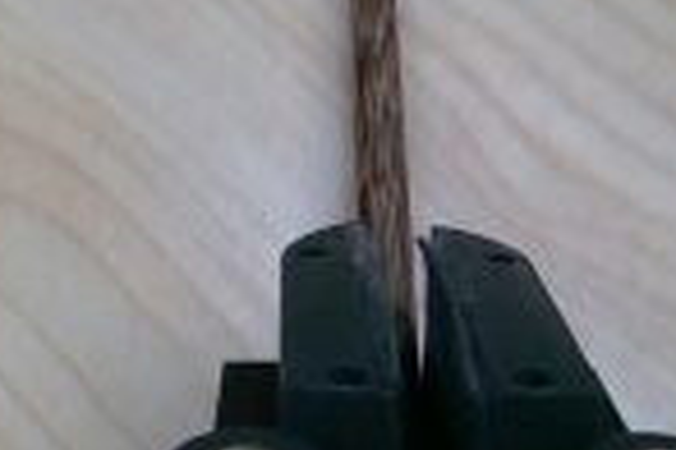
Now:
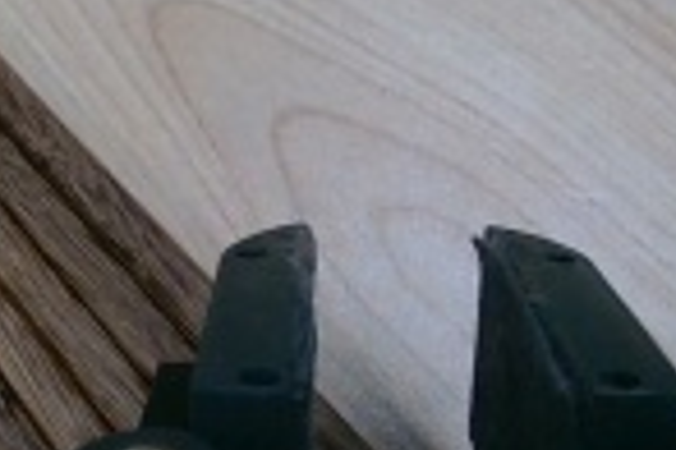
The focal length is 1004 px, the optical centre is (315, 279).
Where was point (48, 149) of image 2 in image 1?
out of view
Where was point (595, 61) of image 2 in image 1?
[228, 57]
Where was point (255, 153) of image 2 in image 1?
out of view
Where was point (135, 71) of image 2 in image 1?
out of view
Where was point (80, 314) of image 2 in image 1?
out of view
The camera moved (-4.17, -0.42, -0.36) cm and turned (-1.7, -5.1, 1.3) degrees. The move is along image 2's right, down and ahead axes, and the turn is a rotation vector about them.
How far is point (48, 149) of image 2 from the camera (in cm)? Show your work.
Match in image 1: out of view, so can't triangulate
Depth ≈ 14.1 cm
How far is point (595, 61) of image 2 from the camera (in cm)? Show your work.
Match in image 1: (228, 57)
Lens distortion: small
With the camera's turn undone = (228, 57) rotated by (1.7, 5.1, -1.3) degrees = (312, 28)
Shift in x = 312 - 595 = -283 px
Pixels from centre = 312 - 315 = -3 px
Depth = (focal length × move right - pixels from centre × move ahead) / shift = (1004 × (-4.17) - (-3) × (-0.36)) / (-283) = (-4186.68 - 1.08) / (-283) = -4187.76 / (-283) = 14.8 cm
